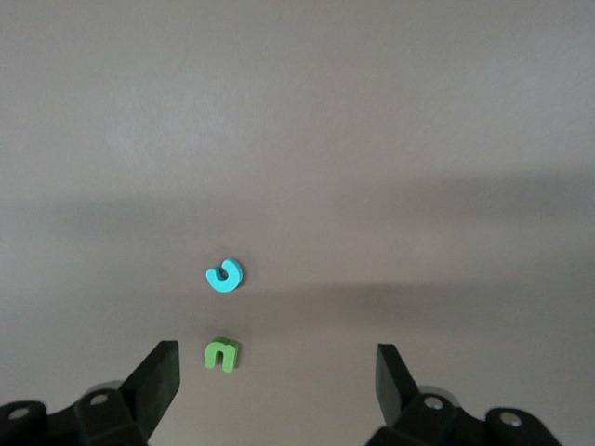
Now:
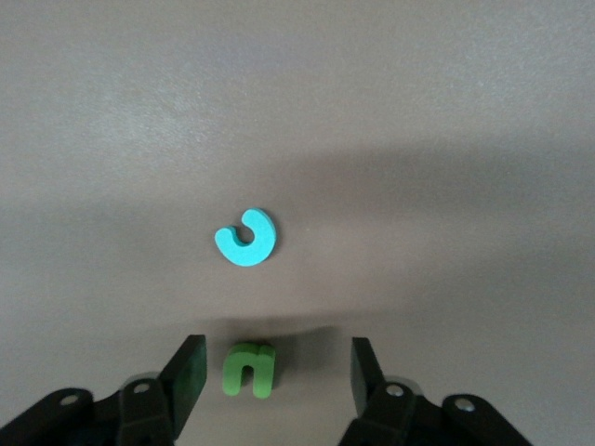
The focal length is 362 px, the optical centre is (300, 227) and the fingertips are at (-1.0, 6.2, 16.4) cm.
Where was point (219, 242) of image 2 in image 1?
[208, 276]
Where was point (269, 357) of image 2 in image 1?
[233, 348]
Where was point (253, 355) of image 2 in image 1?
[223, 345]
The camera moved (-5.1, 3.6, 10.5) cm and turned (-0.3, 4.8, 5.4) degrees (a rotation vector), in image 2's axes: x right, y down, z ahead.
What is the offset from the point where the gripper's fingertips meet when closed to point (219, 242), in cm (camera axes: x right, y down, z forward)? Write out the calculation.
Match in image 1: (208, 276)
Lens distortion: small
Without the rotation = (208, 276) rotated by (0.3, -4.8, -5.4) degrees = (180, 285)
Disparity in y = 285 − 242 = 43 px
Pixels from centre = 285 − 227 = 58 px
Depth = (focal length × move down − pixels from centre × move ahead) / disparity = (362 × 3.6 − 58 × 10.5) / 43 = (1303.2 − 609) / 43 = 694.2 / 43 = 16.1 cm
Right of the camera = (x − centre x) × depth / focal length = (219 − 300) × 16.1 / 362 = -3.6 cm
Down from the camera = (y − centre y) × depth / focal length = (242 − 227) × 16.1 / 362 = 0.7 cm
Offset = (right, down, depth) − fingertips = (-3.6, 0.7, 16.1) − (-1.0, 6.2, 16.4) = (-2.6, -5.5, -0.3) cm
Is that point where the fingertips would close? no
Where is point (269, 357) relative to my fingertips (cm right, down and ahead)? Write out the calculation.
Match in image 1: (233, 348)
Lens distortion: small
Without the rotation = (233, 348) rotated by (0.3, -4.8, -5.4) degrees = (213, 355)
Disparity in x = 213 − 269 = -56 px
Pixels from centre = 213 − 300 = -87 px
Depth = (focal length × move right − pixels from centre × move ahead) / disparity = (362 × (-5.1) − (-87) × 10.5) / (-56) = (-1846.2 − (-913.5)) / (-56) = -932.7 / (-56) = 16.7 cm
Right of the camera = (x − centre x) × depth / focal length = (269 − 300) × 16.7 / 362 = -1.4 cm
Down from the camera = (y − centre y) × depth / focal length = (357 − 227) × 16.7 / 362 = 6.0 cm
Offset = (right, down, depth) − fingertips = (-1.4, 6.0, 16.7) − (-1.0, 6.2, 16.4) = (-0.4, -0.2, 0.3) cm
Is that point where the fingertips would close? yes
